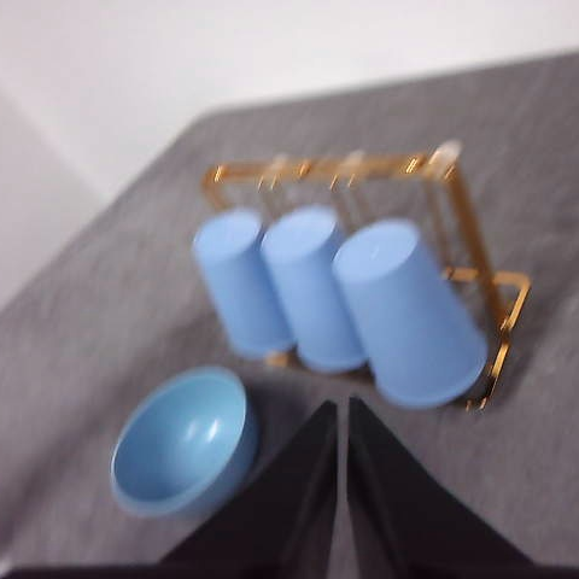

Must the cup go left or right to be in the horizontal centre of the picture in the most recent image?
left
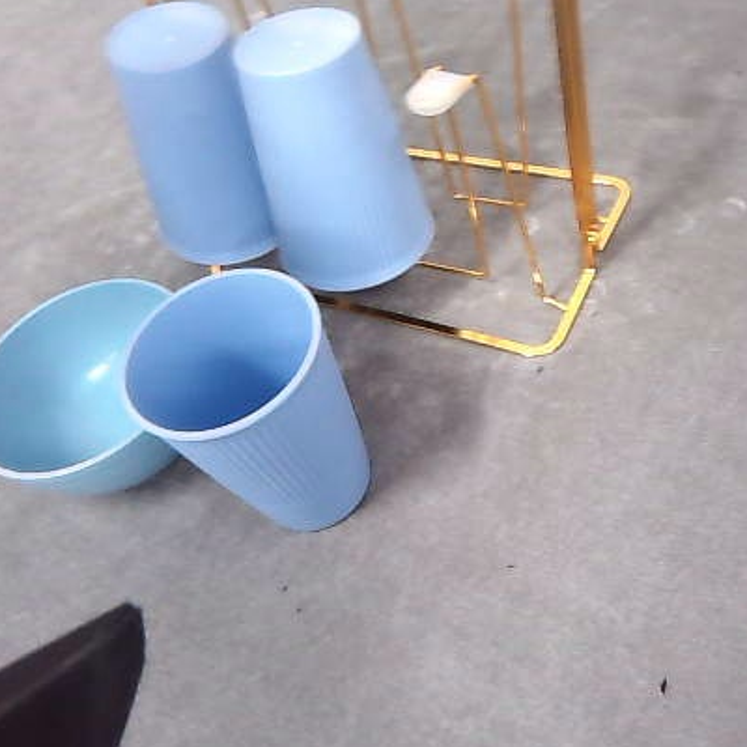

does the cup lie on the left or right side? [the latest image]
left
